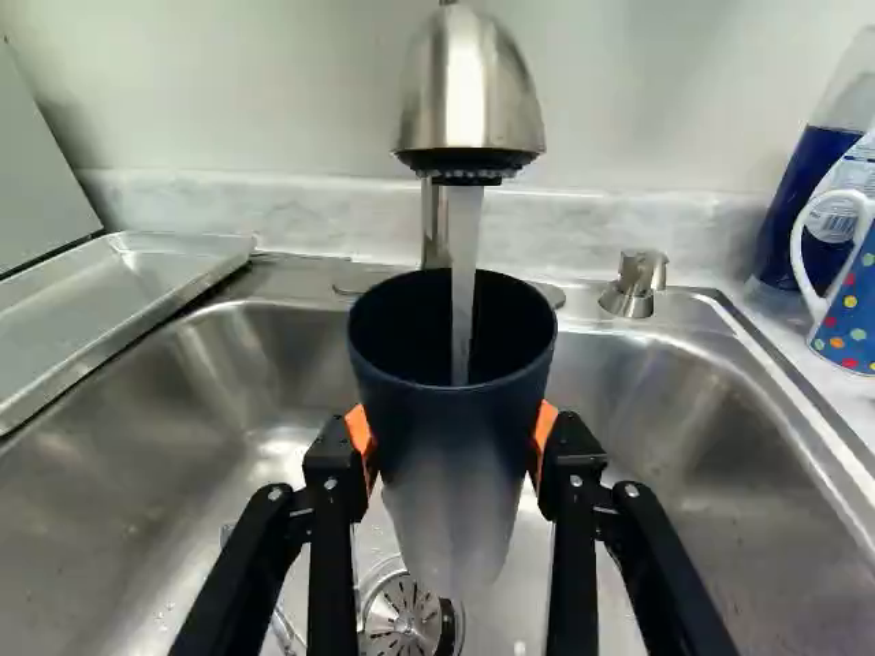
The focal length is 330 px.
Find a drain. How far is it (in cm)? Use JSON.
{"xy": [408, 621], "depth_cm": 31.2}
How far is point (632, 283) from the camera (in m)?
0.321
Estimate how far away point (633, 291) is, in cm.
32.4
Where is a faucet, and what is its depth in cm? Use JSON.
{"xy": [626, 297], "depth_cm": 33.1}
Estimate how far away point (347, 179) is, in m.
0.400
